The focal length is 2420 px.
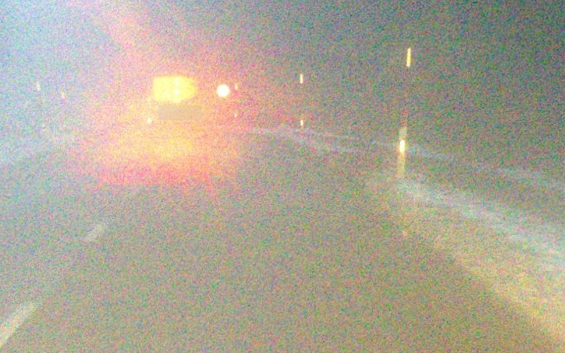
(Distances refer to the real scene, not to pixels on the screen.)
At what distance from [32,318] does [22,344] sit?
1.60 meters

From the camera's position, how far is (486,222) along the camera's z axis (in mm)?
27456

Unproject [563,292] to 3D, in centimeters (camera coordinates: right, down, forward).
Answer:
(210, 86, 1816)

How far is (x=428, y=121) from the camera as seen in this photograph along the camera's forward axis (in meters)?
40.8

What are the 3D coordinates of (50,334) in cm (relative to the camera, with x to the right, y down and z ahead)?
(-150, 102, 1569)

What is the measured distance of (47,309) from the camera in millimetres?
17389

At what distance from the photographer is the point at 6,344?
1504 centimetres

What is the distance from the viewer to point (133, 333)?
15.4 m

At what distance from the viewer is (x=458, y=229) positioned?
85.3ft

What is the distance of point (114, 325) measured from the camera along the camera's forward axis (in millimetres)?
16674

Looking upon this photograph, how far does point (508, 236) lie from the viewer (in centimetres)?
2446

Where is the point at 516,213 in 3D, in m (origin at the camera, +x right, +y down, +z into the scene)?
(2.78, 0.44, 28.82)

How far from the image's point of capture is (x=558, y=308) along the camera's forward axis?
55.0 ft
